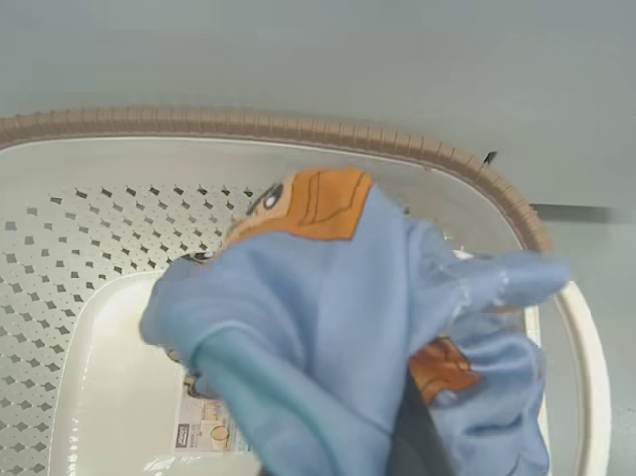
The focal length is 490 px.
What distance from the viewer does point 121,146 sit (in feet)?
0.792

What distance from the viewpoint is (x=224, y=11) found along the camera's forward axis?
20.1 cm

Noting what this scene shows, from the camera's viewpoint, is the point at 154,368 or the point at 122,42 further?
the point at 154,368

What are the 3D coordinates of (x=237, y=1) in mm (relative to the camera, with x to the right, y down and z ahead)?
(-31, -91, 195)

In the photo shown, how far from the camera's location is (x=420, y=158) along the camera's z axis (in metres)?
0.241

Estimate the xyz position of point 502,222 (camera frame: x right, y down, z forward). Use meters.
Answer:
(0.093, -0.008, 0.242)

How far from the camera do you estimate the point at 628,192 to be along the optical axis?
1.080 feet

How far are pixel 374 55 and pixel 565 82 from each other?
0.092 meters

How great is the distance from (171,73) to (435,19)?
12.3 centimetres

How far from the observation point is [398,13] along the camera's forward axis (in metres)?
0.194

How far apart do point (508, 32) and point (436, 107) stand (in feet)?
0.187

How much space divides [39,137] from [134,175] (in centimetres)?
4.6

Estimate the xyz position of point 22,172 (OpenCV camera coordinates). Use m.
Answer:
(-0.142, -0.031, 0.242)

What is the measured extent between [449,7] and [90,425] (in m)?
0.309

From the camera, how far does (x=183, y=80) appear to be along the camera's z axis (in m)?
0.244

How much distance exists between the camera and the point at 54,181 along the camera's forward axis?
0.258 metres

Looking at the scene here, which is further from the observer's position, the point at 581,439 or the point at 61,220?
the point at 61,220

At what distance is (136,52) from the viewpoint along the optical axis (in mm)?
227

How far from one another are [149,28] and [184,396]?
8.73 inches

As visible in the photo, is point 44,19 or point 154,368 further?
point 154,368

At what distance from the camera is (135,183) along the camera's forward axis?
26.8 cm
